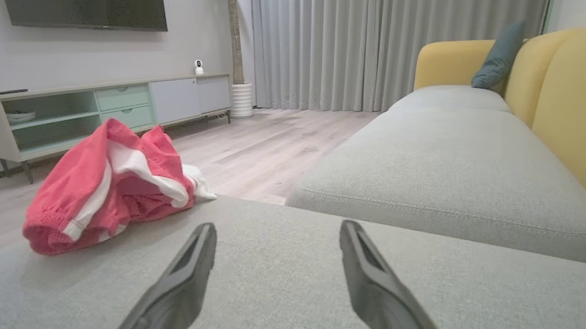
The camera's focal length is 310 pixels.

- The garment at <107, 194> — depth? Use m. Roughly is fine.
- Looks like 0.3 m.
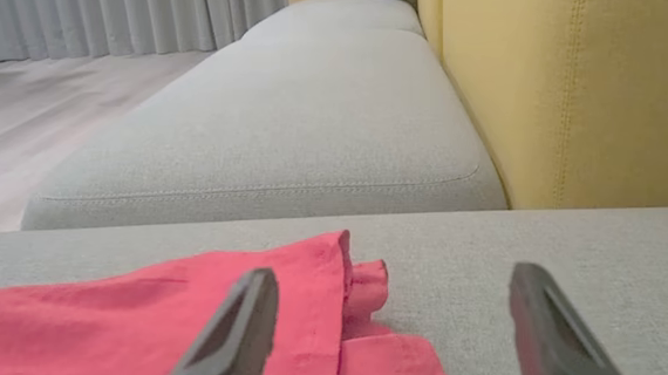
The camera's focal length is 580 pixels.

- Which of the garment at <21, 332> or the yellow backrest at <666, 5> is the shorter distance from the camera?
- The garment is nearer the lens.
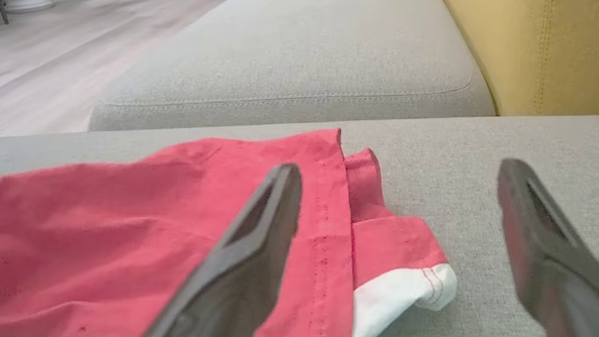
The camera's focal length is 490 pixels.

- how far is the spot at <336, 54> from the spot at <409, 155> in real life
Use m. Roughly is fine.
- Looks like 0.4 m.
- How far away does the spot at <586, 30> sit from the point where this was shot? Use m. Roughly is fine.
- The camera is 0.5 m from the spot at <586, 30>.
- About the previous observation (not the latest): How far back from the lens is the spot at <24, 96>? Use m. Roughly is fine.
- I'd say 3.0 m.
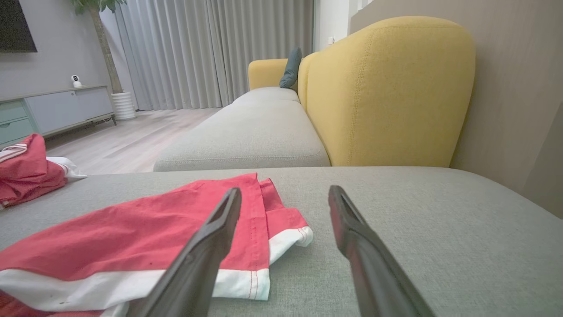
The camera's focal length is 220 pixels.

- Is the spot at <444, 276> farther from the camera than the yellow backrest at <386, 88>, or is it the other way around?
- The farther one is the yellow backrest at <386, 88>.
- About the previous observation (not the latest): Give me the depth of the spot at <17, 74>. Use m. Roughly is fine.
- The depth is 2.1 m.
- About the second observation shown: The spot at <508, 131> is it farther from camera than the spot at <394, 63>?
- no
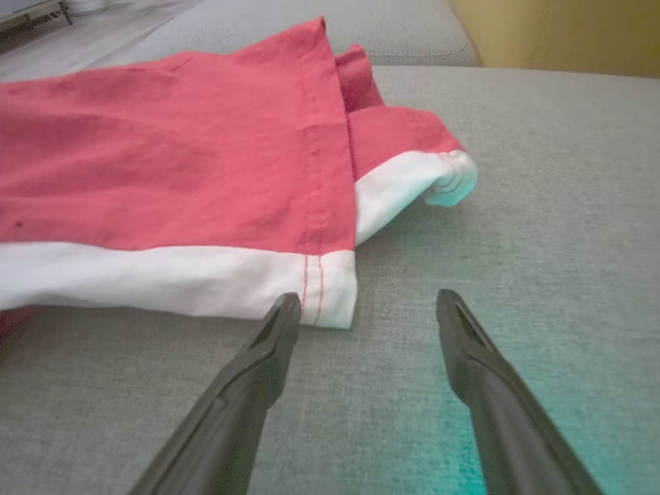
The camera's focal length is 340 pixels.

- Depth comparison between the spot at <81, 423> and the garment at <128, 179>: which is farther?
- The garment at <128, 179>, I'd say.
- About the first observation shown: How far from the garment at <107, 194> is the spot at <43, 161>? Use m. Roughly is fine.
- I'd say 2.3 m.
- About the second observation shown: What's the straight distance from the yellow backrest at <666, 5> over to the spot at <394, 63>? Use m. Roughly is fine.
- That's roughly 0.6 m.
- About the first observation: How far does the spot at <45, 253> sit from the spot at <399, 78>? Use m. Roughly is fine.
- Straight line: 3.7 m.
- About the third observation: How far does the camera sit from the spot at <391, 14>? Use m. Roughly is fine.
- Around 0.9 m.
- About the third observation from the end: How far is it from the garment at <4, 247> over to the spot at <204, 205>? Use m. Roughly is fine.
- The distance is about 0.1 m.
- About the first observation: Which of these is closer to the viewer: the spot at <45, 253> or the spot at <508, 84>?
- I'd say the spot at <45, 253>.
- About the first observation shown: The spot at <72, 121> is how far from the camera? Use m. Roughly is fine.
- Depth: 2.0 m.
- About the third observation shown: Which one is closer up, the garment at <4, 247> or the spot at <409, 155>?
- The garment at <4, 247>.
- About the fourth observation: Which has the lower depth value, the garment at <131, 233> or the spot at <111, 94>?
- It's the garment at <131, 233>.
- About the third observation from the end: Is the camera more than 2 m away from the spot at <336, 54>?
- no
